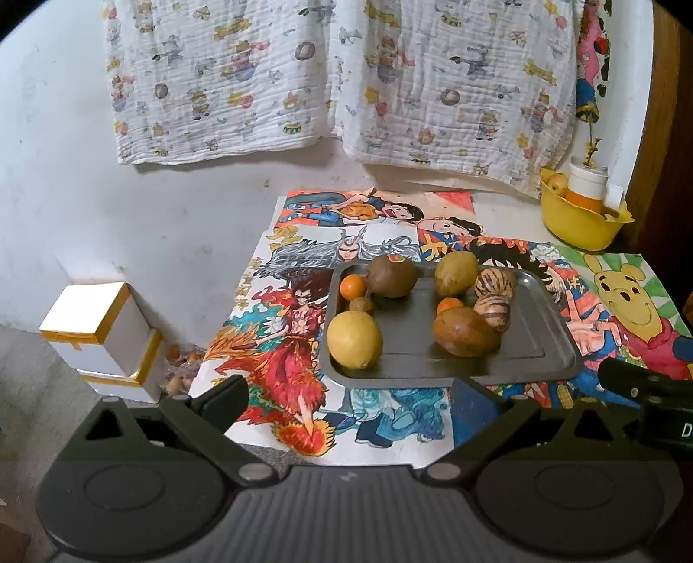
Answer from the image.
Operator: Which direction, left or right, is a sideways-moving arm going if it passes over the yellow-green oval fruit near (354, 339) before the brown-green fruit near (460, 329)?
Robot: right
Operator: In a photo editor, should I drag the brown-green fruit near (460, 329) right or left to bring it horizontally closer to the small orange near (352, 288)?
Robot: left
